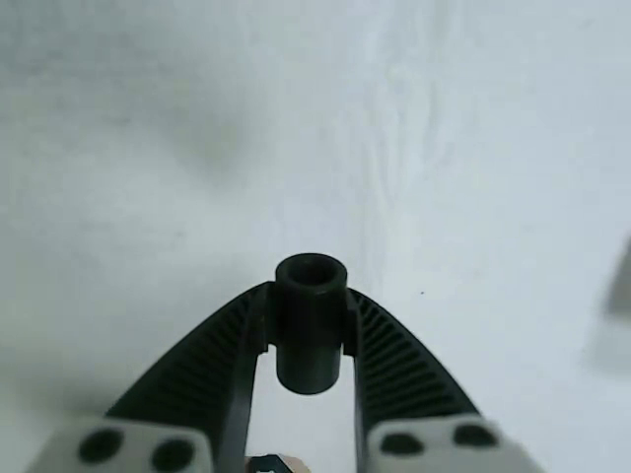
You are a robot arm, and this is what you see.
(1) Find which of the spot at pixel (556, 390) and the sleeve near (311, 340) lies farther from the camera.
Solution: spot at pixel (556, 390)
(2) Kindly provide the distance between the spot at pixel (311, 174) and the sleeve near (311, 340). Report lengths in m. A rough figure will do. Number only.
Solution: 0.08
(3) Q: distance between the spot at pixel (556, 390) and the spot at pixel (586, 75)? Report lengths in m. A rough figure will do. Number only.
Solution: 0.15
